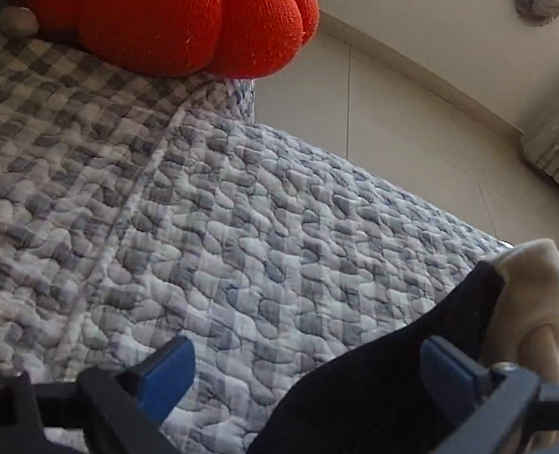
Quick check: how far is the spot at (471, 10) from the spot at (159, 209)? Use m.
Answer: About 2.202 meters
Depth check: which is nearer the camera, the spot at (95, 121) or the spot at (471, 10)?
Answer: The spot at (95, 121)
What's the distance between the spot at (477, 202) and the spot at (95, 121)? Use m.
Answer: About 1.493 meters
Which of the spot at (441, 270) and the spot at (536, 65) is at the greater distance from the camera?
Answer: The spot at (536, 65)
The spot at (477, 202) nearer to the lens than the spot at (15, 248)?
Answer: No
